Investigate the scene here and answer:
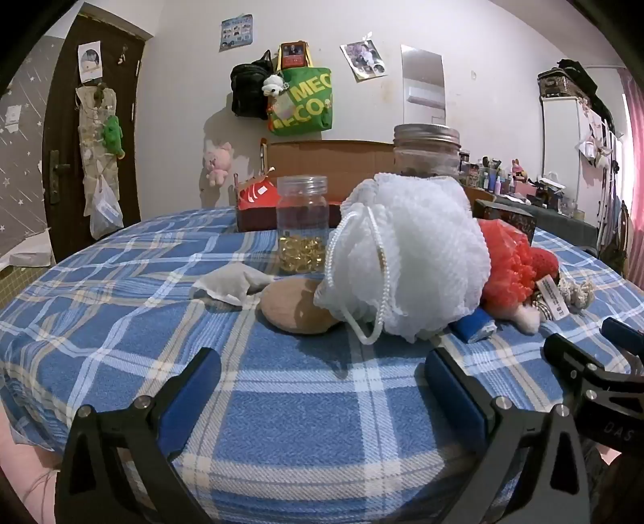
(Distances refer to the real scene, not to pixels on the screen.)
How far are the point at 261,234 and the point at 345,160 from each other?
12.52 inches

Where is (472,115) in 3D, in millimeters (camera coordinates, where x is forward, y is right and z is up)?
(1148, 1001, 1096)

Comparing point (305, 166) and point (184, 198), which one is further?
point (184, 198)

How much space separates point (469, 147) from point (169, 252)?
1746mm

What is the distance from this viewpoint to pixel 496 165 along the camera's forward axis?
1164 millimetres

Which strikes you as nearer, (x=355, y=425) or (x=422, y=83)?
(x=355, y=425)

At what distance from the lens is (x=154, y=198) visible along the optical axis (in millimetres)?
1318

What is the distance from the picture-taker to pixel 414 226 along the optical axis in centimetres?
9.6

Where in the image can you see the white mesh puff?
(411, 254)

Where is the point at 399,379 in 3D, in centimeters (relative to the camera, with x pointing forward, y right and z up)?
(10.3, 3.5, -4.6)

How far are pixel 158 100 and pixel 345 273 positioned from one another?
1.829 meters

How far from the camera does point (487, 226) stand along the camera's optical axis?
0.428 feet

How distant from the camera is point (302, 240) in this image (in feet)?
0.633

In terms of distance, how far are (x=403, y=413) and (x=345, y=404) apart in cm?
2.5

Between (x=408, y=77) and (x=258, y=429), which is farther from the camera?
(x=408, y=77)

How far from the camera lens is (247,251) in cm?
24.3

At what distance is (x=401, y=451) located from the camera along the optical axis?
7.0 centimetres

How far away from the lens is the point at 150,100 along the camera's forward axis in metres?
1.001
